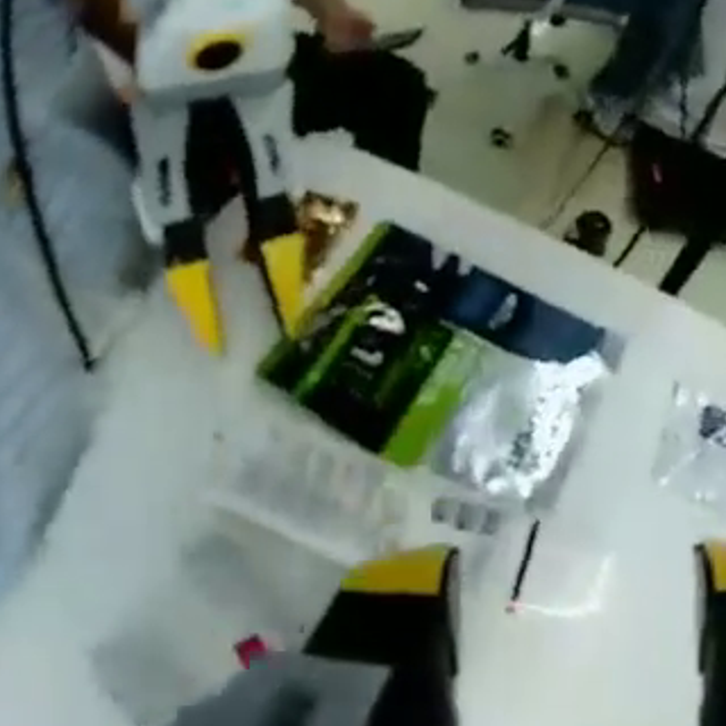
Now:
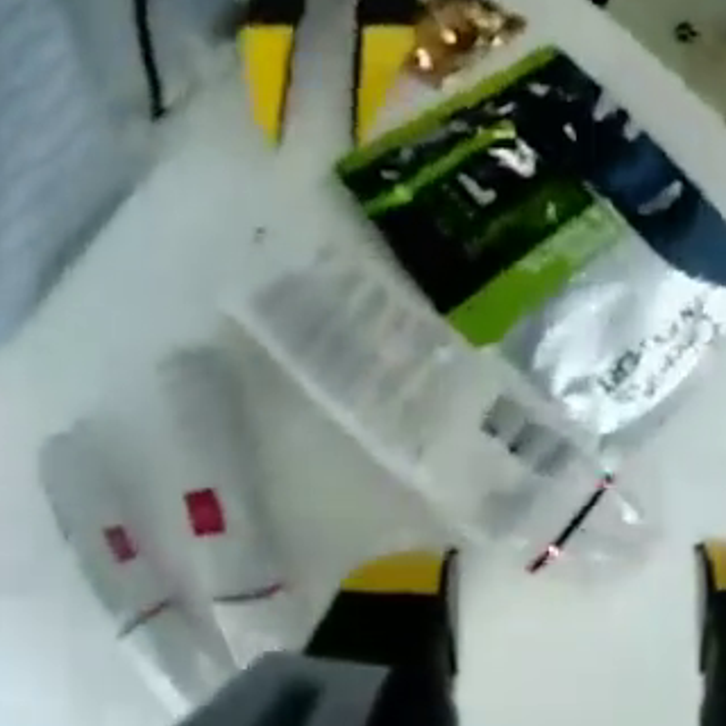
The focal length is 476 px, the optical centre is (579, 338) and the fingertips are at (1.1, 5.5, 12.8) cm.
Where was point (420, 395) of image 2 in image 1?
[381, 515]
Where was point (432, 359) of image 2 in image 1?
[380, 488]
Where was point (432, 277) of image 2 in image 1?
[359, 431]
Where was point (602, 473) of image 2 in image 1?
[532, 521]
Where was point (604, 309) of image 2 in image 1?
[491, 410]
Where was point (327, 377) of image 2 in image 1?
[308, 525]
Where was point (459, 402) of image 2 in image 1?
[410, 510]
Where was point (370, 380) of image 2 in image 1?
[342, 516]
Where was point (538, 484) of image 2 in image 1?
[488, 545]
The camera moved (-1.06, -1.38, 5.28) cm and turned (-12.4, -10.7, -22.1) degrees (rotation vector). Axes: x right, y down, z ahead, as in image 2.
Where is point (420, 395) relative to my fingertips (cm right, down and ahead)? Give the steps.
Match in image 1: (381, 515)
Lens distortion: too large to triangulate
Depth by eye: about 13.5 cm
Right of the camera: about -4.7 cm
Down from the camera: about 1.7 cm
From the fingertips = (right, down, depth) - fingertips = (-4.7, 1.7, 13.5) - (1.1, 5.5, 12.8) = (-5.8, -3.8, 0.7) cm
Between the fingers? no
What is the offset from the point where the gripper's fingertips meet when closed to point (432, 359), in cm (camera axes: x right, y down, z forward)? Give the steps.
Match in image 1: (380, 488)
Lens distortion: too large to triangulate
Depth by eye: about 14.0 cm
Right of the camera: about -4.5 cm
Down from the camera: about 0.6 cm
From the fingertips = (right, down, depth) - fingertips = (-4.5, 0.6, 14.0) - (1.1, 5.5, 12.8) = (-5.6, -4.9, 1.2) cm
Between the fingers? no
